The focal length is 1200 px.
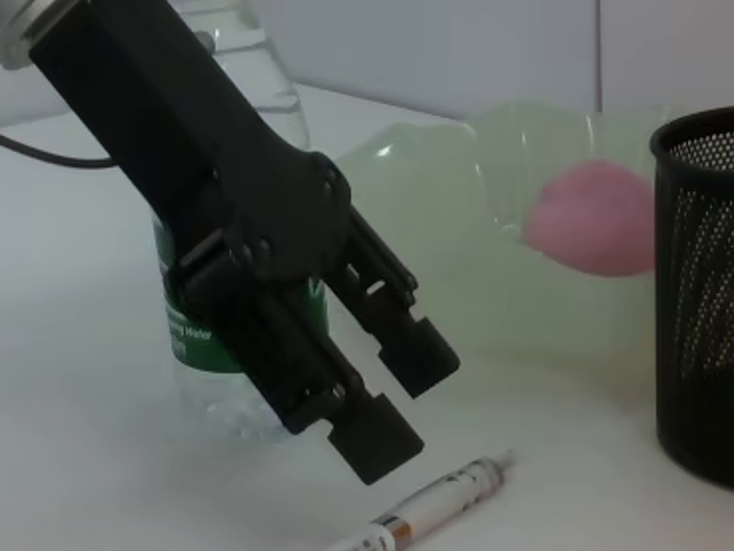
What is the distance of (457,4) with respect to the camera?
79.5 cm

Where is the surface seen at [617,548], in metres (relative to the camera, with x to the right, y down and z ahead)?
(0.073, 0.080, 0.365)

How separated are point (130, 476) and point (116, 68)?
6.99 inches

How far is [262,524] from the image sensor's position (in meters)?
0.389

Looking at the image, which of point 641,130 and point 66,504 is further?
point 641,130

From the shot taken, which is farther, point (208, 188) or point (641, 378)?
point (641, 378)

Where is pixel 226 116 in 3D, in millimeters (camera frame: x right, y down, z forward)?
(-35, -40, 300)

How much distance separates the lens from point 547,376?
1.540 feet

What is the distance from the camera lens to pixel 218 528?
388mm

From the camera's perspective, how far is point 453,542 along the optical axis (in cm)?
37.3

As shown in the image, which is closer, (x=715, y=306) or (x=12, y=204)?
(x=715, y=306)

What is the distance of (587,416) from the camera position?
17.30 inches

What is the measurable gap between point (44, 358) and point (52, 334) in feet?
0.088

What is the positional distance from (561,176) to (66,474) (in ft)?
0.817

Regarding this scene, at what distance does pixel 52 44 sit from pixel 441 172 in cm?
31.1

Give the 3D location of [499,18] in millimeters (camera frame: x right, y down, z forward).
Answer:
(84, -163, 768)

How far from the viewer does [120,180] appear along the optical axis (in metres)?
0.762

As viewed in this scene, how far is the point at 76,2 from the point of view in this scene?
294mm

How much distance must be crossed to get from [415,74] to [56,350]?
408 mm

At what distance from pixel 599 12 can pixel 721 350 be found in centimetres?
36.9

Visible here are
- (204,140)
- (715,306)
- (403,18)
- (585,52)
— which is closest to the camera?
(204,140)

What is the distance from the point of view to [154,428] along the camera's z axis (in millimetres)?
453

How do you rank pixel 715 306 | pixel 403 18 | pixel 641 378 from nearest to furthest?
pixel 715 306
pixel 641 378
pixel 403 18
